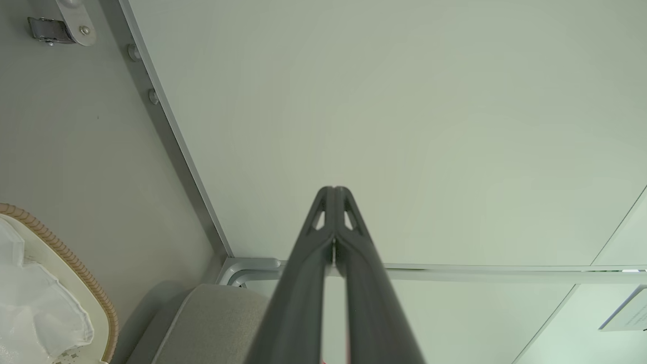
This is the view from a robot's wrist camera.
Input: How far from the camera would you say the spot at pixel (483, 357) is? Spell it out.
Output: one thousand fifty-six millimetres
Input: How far away from the viewer does the spot at pixel (243, 348) sit? Spell it out.
Output: five hundred forty-four millimetres
Input: Tell me how far it is between the spot at pixel (483, 357) and the spot at pixel (257, 65). Spell it out.
Output: one thousand three hundred thirty-one millimetres
Input: Work out how far the spot at pixel (257, 65) is from the camera's viewpoint. Spell it out.
Output: five hundred thirty-seven millimetres
Input: Report the point-to-point distance between the spot at pixel (32, 310) and the spot at pixel (140, 116). Spell it out.
Output: four hundred thirty millimetres
Input: Work out which of the spot at pixel (140, 116) and the spot at pixel (34, 234) is closer to the camera.
Output: the spot at pixel (34, 234)
Input: How far does the camera sit from the spot at pixel (32, 310)? Spell it out.
Output: three hundred forty-three millimetres
Input: Could you estimate how far the spot at pixel (104, 84) is from the camera? Spell it out.
Output: five hundred twenty-six millimetres
